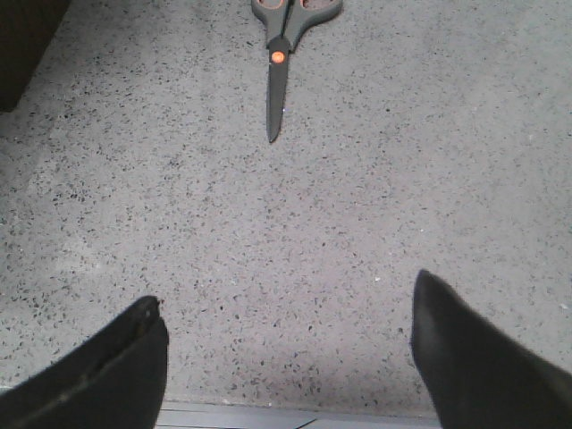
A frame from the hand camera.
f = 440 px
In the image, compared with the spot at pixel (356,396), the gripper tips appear higher.
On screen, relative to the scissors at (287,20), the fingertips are lower.
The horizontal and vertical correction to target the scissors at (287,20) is 0.00 m to the left and 0.09 m up.
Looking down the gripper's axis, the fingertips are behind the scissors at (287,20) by 0.31 m.
